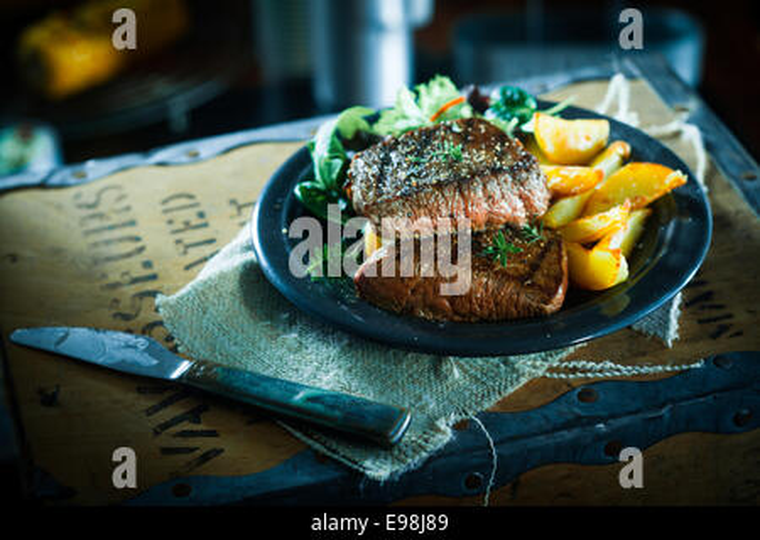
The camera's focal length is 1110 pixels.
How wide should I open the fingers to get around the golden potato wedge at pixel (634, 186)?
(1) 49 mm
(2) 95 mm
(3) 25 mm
(3)
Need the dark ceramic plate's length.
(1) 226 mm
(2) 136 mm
(1)
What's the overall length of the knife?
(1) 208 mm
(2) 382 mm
(1)
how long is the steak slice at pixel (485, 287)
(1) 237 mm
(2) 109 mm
(2)
